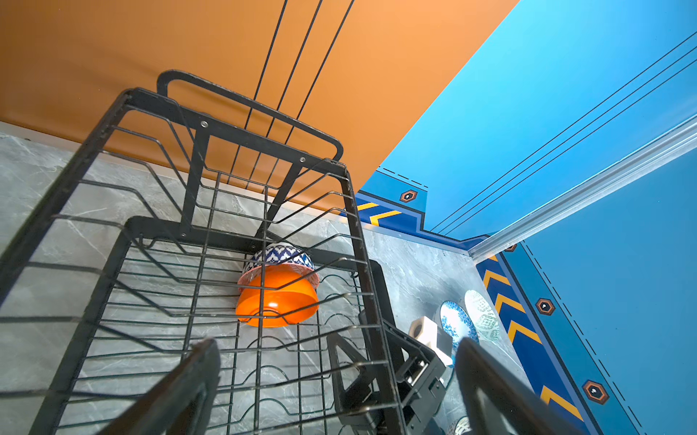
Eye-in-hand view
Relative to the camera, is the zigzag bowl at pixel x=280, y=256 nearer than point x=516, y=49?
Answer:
yes
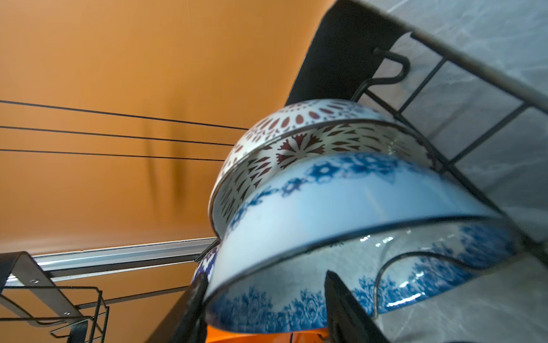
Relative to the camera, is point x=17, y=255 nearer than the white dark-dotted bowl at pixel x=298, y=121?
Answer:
no
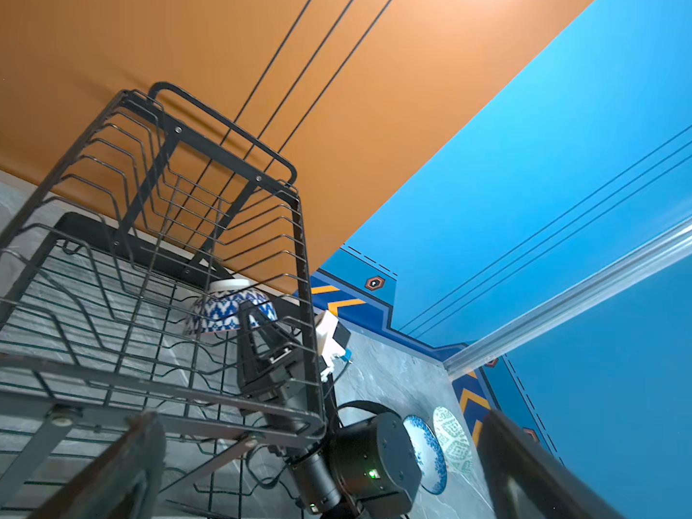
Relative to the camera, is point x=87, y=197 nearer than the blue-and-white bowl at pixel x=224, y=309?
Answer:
no
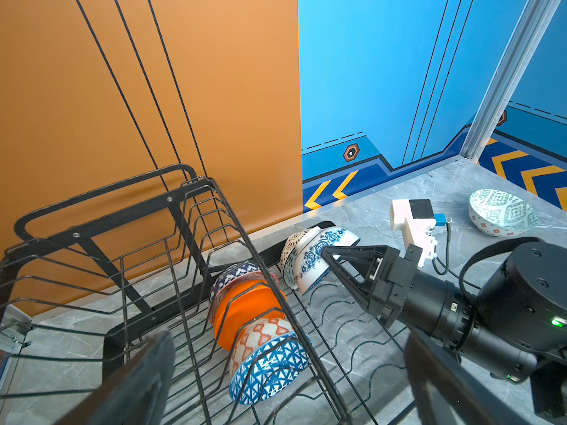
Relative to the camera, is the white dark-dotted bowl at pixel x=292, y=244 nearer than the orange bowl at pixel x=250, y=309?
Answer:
no
